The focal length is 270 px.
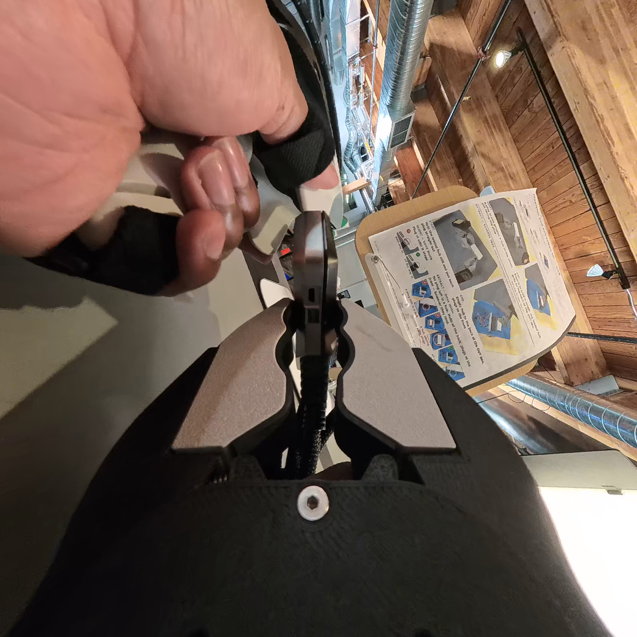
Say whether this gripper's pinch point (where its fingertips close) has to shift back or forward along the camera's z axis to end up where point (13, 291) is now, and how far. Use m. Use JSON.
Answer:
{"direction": "back", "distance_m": 0.053}

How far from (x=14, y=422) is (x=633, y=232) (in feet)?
9.176

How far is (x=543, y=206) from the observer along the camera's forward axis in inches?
111.86

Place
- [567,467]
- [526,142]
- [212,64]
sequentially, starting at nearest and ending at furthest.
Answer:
1. [212,64]
2. [567,467]
3. [526,142]

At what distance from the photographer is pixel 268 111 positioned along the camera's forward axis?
0.088m

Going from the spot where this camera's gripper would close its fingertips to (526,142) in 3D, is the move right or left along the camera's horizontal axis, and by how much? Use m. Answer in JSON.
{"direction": "right", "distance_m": 2.140}

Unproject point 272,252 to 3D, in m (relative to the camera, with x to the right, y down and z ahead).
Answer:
(-0.029, -0.042, 0.168)

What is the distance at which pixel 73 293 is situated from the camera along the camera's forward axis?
0.364ft

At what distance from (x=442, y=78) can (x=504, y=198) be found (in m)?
3.775

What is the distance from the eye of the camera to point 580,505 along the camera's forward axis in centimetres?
39.4

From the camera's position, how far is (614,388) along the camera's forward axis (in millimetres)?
2789

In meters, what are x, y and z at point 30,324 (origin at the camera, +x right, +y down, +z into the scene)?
(-0.100, 0.002, 0.093)

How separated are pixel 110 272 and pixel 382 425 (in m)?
0.082

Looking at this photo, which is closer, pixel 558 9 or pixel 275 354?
pixel 275 354

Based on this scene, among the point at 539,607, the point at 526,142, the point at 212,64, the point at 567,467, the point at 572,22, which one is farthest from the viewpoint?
the point at 526,142

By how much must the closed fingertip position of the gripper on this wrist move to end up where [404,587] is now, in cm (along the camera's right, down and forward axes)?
(1.4, 4.9, -10.4)

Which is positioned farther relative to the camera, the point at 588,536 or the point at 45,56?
the point at 588,536

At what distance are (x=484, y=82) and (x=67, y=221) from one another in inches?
169.28

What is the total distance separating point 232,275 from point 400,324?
10.48 inches

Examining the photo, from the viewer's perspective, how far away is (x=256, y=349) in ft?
0.308

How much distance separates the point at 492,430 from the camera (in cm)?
6.7

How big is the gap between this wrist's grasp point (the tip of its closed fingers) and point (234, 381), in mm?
74

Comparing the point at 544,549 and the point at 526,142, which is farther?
the point at 526,142

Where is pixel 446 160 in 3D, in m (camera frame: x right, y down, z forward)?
(1.998, -2.475, 4.176)

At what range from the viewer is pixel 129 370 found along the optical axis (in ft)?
0.402

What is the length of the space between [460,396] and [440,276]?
0.403 meters

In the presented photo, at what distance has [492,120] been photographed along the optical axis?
2.937m
